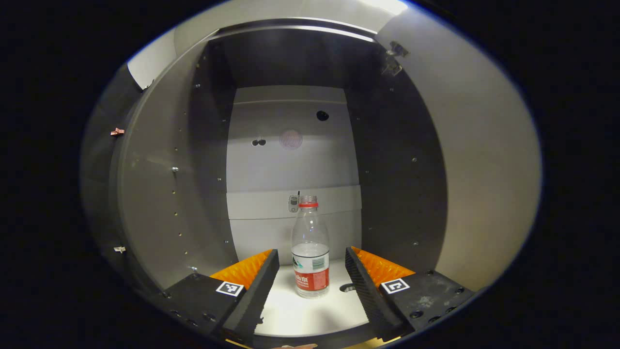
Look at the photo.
How do the point at (301, 168) and the point at (420, 212) compare, which is closer to the camera?
A: the point at (420, 212)
B: the point at (301, 168)
A
How do the point at (362, 198) and the point at (410, 134) compare, which is closer to the camera?
A: the point at (362, 198)
B: the point at (410, 134)
B
What's the z-distance of the point at (338, 234) from the camera?
A: 66.8 centimeters
B: 37.9 centimeters
B
How distant is the point at (301, 168) from the point at (338, 234)?
A: 40.4 centimeters
B: 21.9 centimeters
B
How far does the point at (410, 134) sit from the point at (313, 115)?
A: 27.9 centimeters
B: 47.7 centimeters
A
From the camera, how far is the point at (315, 143)?
A: 81.3 centimeters
B: 40.0 centimeters
B
The point at (313, 115) is how far from the camera?
A: 20.3 centimeters
B: 28.9 centimeters
C: 41.0 centimeters
C
Based on this photo, what's the distance between the point at (420, 212) and the point at (315, 143)?
A: 45.1 centimeters
B: 30.7 centimeters
B
